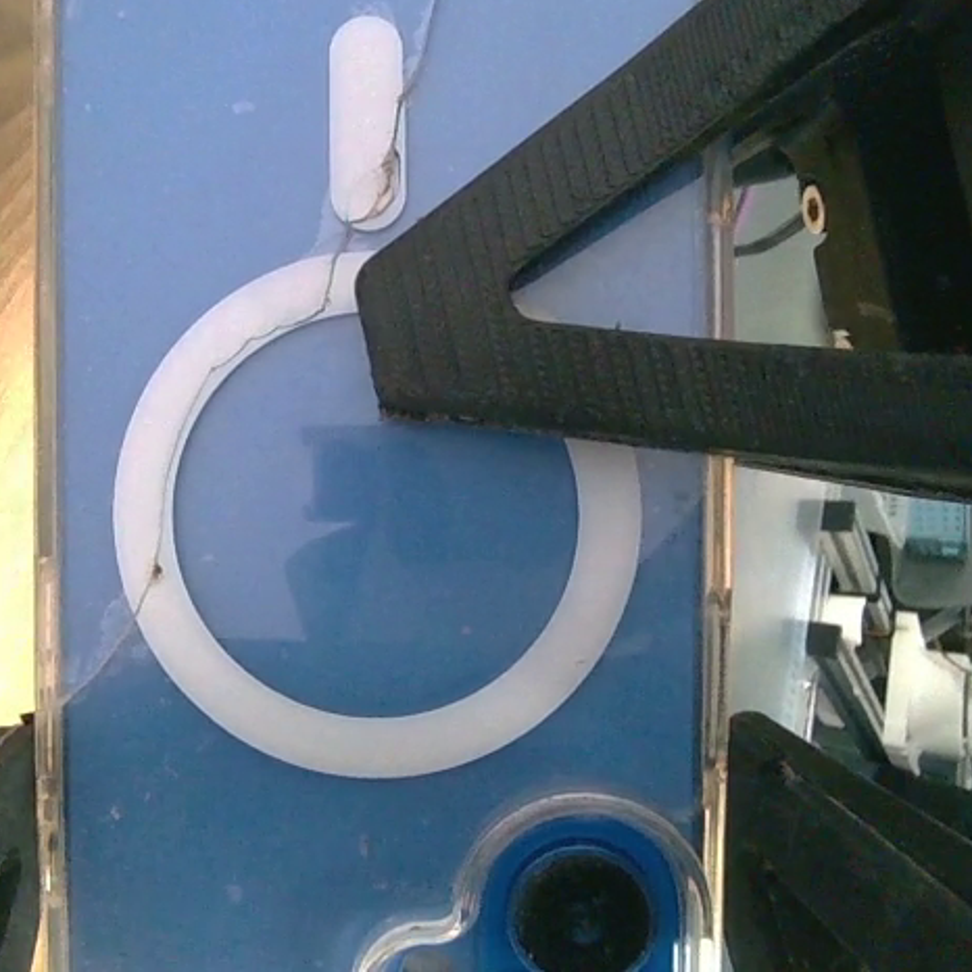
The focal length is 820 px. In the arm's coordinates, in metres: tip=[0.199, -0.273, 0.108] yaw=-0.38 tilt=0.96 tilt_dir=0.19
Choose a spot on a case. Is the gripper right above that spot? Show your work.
Case: at (380, 678)
Where the gripper would land: (380, 773)
Gap right in the image ~ -0.006 m
Gap up in the image ~ 0.013 m
Image right, in the arm's axes = (cos(yaw), sin(yaw)) = (cos(-0.38), sin(-0.38)) = (0.929, -0.371)
Image up, in the arm's axes = (-sin(yaw), cos(yaw)) = (0.371, 0.929)
Move = gap right * image right + gap up * image up = -0.006 * (0.929, -0.371) + 0.013 * (0.371, 0.929) = (-0.001, 0.014) m
New position = tip + move = (0.199, -0.273) + (-0.001, 0.014) = (0.198, -0.259) m
Length of the move = sqrt((-0.001)**2 + 0.014**2) = 0.014 m
Lined up (within 0.02 m)? 0.014 < 0.02, so yes
